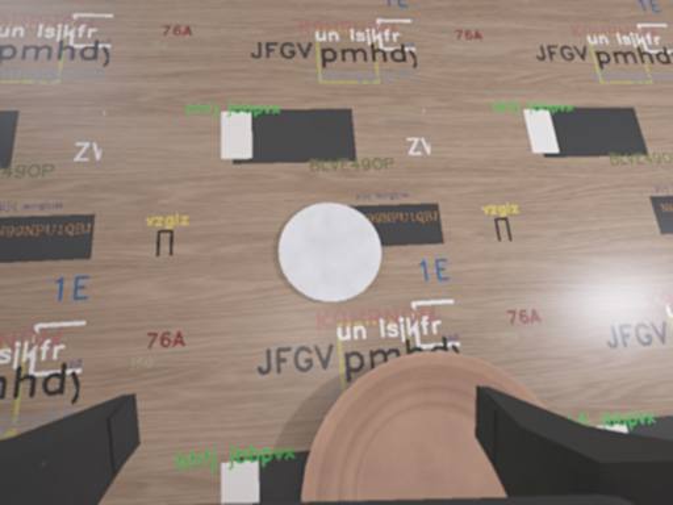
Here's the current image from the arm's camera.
**Question:** depth of the coaster at (329,253)
**Answer:** Approximately 37.5 cm.

**Question:** Find the depth of the plate at (408,433).
**Answer:** Approximately 33.8 cm.

**Question:** Where along the depth axis is pixel (19,289), counting from the camera?
**Answer:** Approximately 34.5 cm.

**Question:** I'd like the distance from the camera to pixel (421,59).
**Answer:** Approximately 44.9 cm.

**Question:** Which is at a greater distance from the camera, pixel (475,276) or pixel (176,488)?
**Answer:** Pixel (475,276).

**Question:** Estimate how far the coaster at (329,253) lies from pixel (421,59) in the physical scene.
**Answer:** Approximately 23.9 cm.

**Question:** Estimate depth: pixel (262,228).
**Answer:** Approximately 38.0 cm.

**Question:** Please identify which of pixel (45,270) and pixel (308,63) is nearest the camera.
**Answer:** Pixel (45,270).

